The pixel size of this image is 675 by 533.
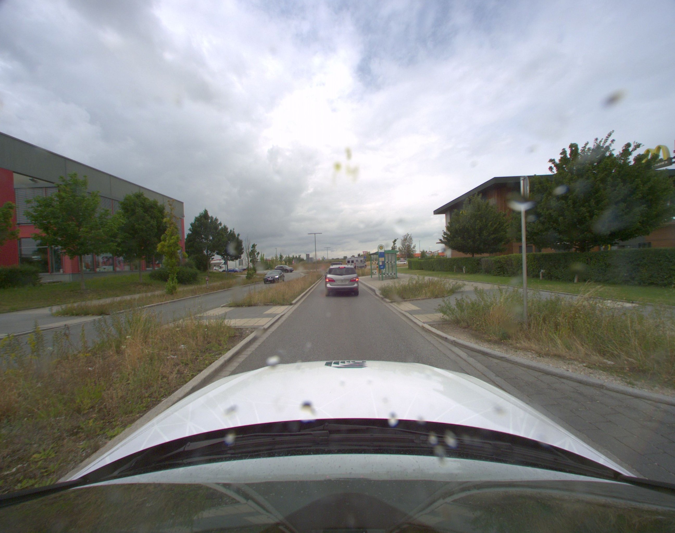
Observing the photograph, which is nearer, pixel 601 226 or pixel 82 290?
pixel 601 226

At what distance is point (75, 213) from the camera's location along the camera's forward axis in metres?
16.4

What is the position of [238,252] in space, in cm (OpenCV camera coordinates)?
(-1787, -218, 4353)

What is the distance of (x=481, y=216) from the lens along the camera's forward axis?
21.1 meters

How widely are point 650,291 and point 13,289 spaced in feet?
106

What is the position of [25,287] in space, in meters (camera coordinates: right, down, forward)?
(-23.39, 1.68, 18.65)

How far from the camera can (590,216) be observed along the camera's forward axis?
10.7 metres

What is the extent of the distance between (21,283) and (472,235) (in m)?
33.9

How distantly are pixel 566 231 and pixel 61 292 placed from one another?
96.5 ft

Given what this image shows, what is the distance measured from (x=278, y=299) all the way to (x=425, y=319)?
6.31 m

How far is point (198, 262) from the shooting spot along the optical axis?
40132 millimetres

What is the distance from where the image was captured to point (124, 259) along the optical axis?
21467mm

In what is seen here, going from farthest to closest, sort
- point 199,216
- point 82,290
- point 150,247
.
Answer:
point 199,216 > point 150,247 > point 82,290

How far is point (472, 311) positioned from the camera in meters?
5.82

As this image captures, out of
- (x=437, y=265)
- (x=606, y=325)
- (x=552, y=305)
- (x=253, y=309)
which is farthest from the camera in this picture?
(x=437, y=265)

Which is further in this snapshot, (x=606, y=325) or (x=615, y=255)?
(x=615, y=255)

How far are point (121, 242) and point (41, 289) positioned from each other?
5.49 metres

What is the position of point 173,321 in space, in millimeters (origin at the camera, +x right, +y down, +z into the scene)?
(-3843, 1277, 5762)

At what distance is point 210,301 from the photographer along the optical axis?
13036 mm

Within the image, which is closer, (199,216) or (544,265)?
(544,265)

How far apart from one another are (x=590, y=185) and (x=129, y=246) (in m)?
29.3

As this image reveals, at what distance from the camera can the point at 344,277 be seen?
1231 cm

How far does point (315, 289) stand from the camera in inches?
671
